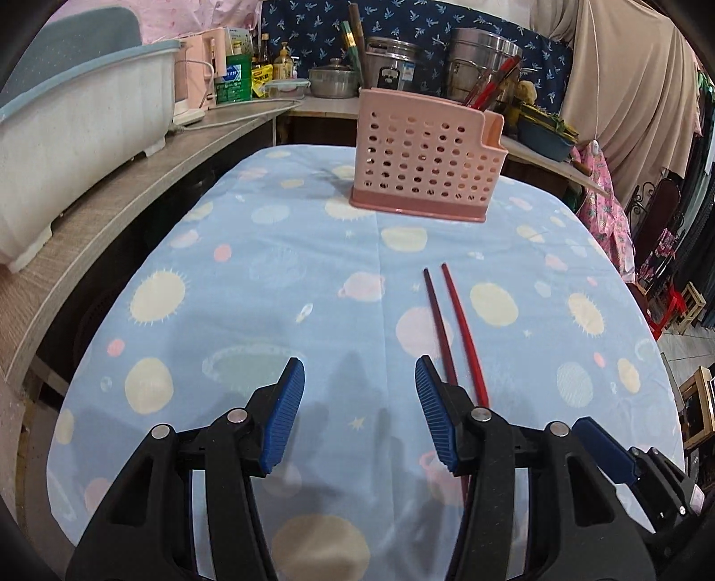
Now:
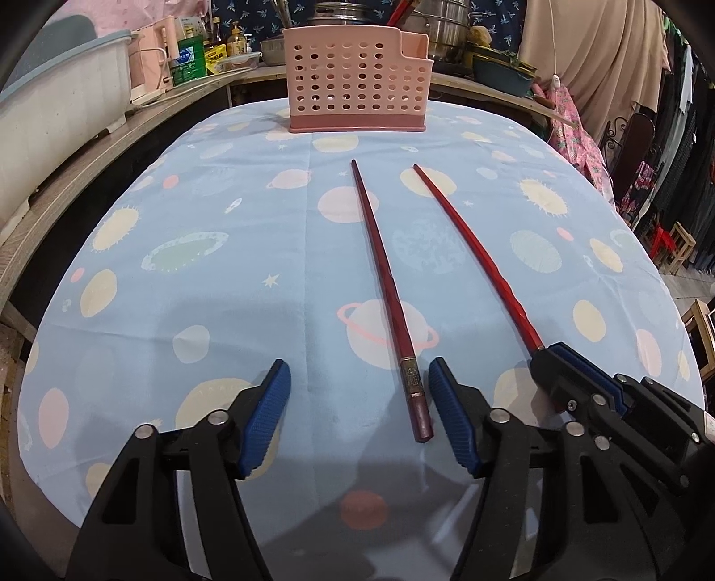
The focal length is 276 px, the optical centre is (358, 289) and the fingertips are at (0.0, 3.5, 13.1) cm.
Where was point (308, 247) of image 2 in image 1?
[390, 387]
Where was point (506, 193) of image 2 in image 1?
[556, 314]
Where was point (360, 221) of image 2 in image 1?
[437, 357]
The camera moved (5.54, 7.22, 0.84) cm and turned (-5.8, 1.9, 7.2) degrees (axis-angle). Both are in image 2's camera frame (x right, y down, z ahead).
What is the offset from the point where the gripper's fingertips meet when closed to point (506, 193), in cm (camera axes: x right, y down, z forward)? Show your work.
Same point in image 1: (556, 314)
Lens distortion: too large to triangulate
Depth ≈ 23.1 cm
Right of the camera ≈ 14.5 cm
Down from the camera ≈ -9.5 cm
From the fingertips = (right, down, depth) - fingertips = (14.5, -9.5, 23.1) - (0.0, 3.5, 13.1) = (14.5, -13.0, 10.0) cm
Is that point where the fingertips would close? no
